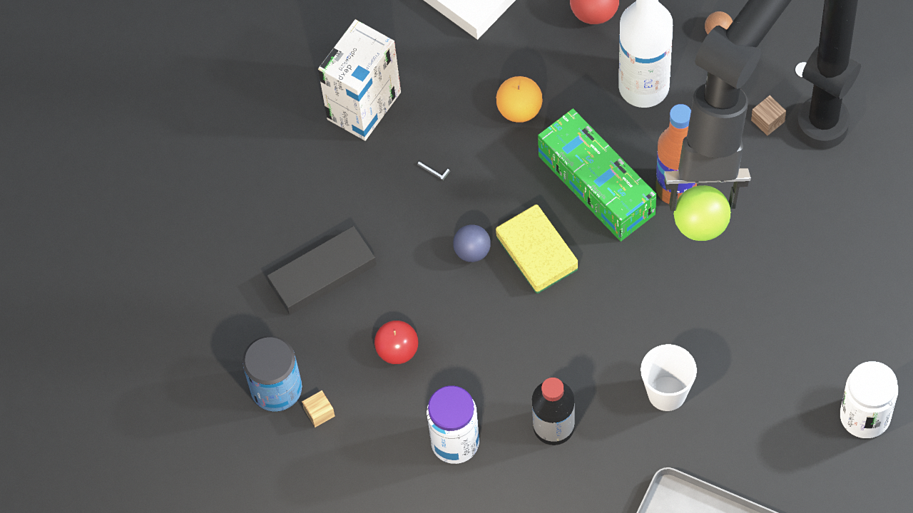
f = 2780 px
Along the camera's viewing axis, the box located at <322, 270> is 4.04 m out.
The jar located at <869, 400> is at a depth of 3.81 m.
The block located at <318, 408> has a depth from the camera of 3.94 m.
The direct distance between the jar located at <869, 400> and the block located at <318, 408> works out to 0.77 m.
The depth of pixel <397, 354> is 3.96 m.
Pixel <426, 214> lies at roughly 4.10 m from the camera.
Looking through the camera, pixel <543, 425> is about 3.88 m away.
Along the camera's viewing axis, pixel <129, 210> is 4.12 m out.
